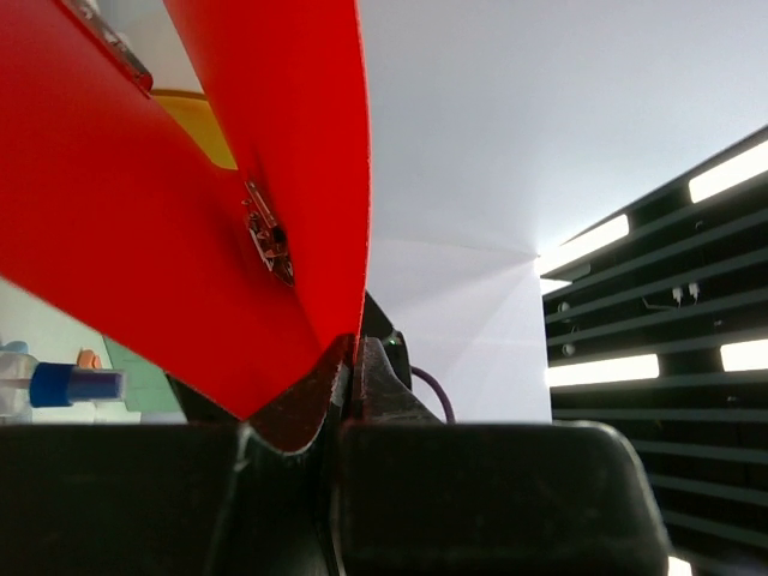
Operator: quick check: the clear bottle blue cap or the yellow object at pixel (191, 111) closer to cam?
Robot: clear bottle blue cap
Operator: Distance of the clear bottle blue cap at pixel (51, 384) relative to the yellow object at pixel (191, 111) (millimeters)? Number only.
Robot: 241
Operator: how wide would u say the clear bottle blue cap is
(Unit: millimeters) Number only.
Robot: 17
